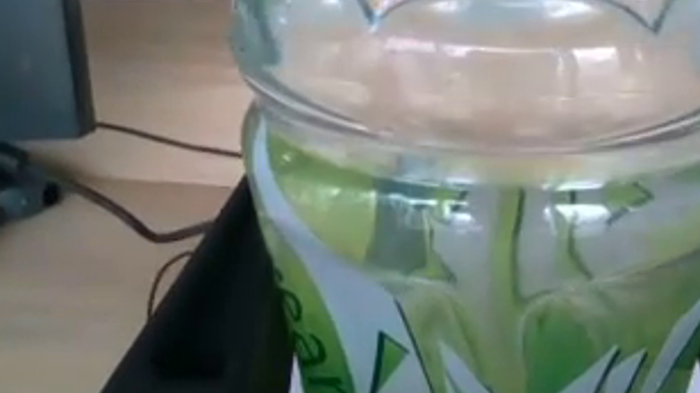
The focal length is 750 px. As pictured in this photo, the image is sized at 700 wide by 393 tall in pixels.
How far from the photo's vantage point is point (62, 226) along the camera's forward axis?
0.52 m

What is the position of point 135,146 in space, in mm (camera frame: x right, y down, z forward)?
(-154, -37, 560)

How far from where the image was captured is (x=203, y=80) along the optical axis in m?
0.52

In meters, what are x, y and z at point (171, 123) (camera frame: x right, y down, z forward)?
(-0.125, -0.052, 0.545)

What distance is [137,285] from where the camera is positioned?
444mm

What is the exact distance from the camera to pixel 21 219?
0.54 m

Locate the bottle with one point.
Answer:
[505,203]

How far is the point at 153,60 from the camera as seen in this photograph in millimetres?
522

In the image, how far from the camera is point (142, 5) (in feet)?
1.64

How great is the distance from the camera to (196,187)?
21.58 inches

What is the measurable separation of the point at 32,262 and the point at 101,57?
148 millimetres

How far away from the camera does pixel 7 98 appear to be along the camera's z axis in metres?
0.37
